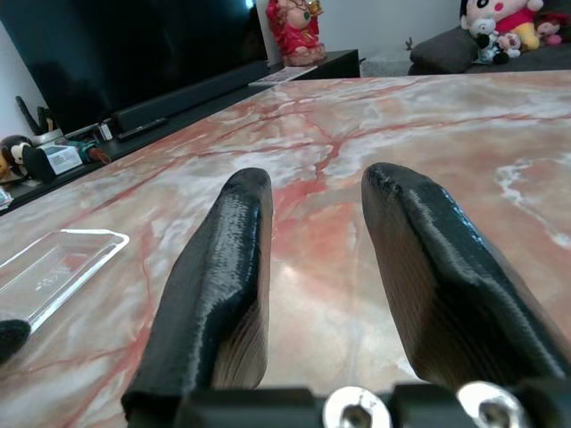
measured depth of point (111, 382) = 20.6 centimeters
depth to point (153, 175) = 48.6 centimeters
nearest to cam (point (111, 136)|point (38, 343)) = point (38, 343)
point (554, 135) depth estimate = 34.1 centimeters
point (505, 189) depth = 28.3 centimeters
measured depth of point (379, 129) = 44.2 centimeters
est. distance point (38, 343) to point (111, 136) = 122.5 centimeters
